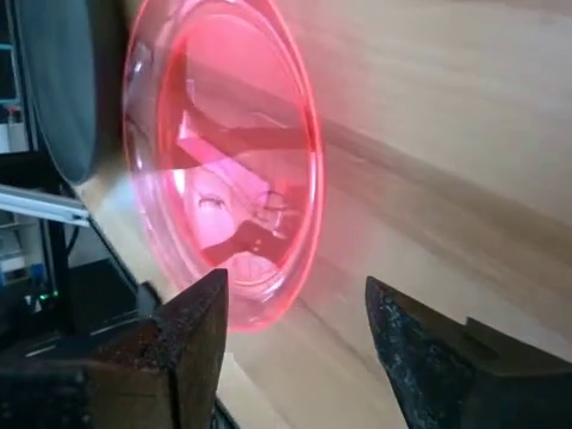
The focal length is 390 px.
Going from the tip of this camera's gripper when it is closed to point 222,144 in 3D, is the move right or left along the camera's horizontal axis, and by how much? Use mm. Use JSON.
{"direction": "left", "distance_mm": 31}

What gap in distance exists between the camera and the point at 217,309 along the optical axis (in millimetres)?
87

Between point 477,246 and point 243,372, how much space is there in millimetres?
148

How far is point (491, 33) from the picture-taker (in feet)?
0.296

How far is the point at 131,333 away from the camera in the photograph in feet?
0.219

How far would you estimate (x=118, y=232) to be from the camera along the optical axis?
318 mm

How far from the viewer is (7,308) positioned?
506mm

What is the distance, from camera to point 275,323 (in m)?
0.176

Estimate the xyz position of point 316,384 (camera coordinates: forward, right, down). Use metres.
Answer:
(0.164, 0.012, 0.072)

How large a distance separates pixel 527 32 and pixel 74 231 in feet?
1.610

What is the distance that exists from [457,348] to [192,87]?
0.536 feet

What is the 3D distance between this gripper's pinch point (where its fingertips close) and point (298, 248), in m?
0.044

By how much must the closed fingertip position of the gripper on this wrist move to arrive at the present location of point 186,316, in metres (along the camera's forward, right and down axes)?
(-0.035, -0.021, 0.001)

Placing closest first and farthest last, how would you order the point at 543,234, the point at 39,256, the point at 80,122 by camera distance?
the point at 543,234, the point at 80,122, the point at 39,256

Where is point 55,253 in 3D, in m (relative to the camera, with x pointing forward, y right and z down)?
(0.492, -0.309, 0.052)

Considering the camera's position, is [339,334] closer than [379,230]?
No

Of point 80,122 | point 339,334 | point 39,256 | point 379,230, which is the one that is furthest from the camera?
point 39,256

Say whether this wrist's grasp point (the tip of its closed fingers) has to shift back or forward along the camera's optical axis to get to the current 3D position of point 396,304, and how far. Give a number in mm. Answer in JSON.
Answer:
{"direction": "back", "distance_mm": 23}

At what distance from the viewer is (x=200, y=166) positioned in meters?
0.194

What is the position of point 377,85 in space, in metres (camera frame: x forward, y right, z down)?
(0.114, 0.026, -0.037)

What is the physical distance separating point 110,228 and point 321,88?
27.3cm

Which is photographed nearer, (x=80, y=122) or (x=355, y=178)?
(x=355, y=178)

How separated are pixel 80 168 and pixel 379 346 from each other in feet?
0.929

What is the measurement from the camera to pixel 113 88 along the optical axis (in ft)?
0.751

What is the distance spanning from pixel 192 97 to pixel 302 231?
9.1 cm

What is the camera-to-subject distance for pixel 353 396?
0.149 m

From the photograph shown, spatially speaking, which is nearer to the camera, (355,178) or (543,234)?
(543,234)
